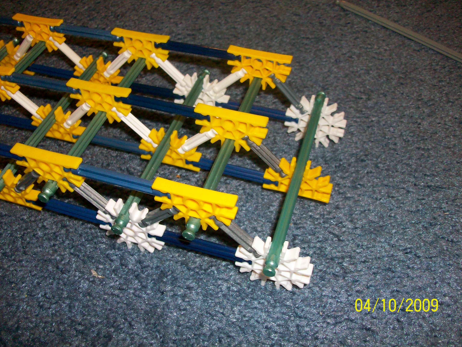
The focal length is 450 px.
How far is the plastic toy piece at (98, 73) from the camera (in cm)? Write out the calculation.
Edges: (79, 62), (123, 77)
True span ≈ 3.2 cm
Apparent span = sqrt((123 - 79)^2 + (77 - 62)^2) = 46 px
Distance = focal length * true span / apparent span = 450 * 3.2 / 46 = 31.3 cm
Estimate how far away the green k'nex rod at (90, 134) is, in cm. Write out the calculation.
Edges: (144, 59), (41, 200)
True span ≈ 10.0 cm
Apparent span = sqrt((144 - 41)^2 + (200 - 59)^2) = 175 px
Distance = focal length * true span / apparent span = 450 * 10.0 / 175 = 25.7 cm
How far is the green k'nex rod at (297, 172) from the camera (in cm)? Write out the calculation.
Edges: (320, 92), (268, 276)
True span ≈ 10.2 cm
Apparent span = sqrt((320 - 268)^2 + (276 - 92)^2) = 191 px
Distance = focal length * true span / apparent span = 450 * 10.2 / 191 = 24.0 cm
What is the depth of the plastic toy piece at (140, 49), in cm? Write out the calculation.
Edges: (113, 43), (168, 52)
True span ≈ 3.5 cm
Apparent span = sqrt((168 - 113)^2 + (52 - 43)^2) = 56 px
Distance = focal length * true span / apparent span = 450 * 3.5 / 56 = 28.1 cm
